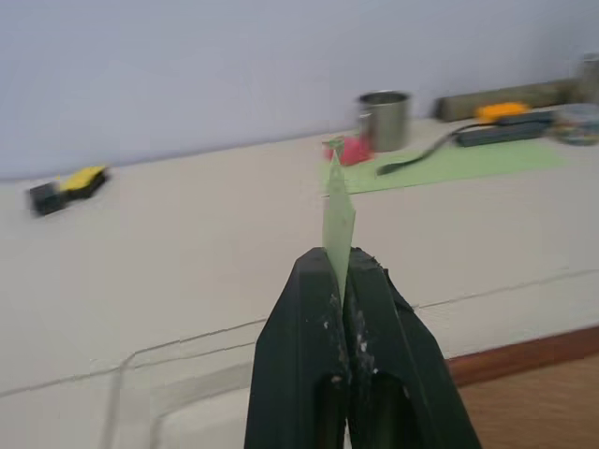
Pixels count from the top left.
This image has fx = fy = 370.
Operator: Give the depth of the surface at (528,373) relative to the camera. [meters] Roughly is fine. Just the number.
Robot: 0.22
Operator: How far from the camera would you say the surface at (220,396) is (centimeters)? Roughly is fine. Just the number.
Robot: 23
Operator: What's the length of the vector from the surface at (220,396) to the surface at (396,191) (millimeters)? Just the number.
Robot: 307
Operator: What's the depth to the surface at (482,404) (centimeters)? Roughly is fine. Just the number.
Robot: 20
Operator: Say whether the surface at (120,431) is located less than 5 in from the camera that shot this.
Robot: no
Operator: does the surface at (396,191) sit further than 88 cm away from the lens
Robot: no
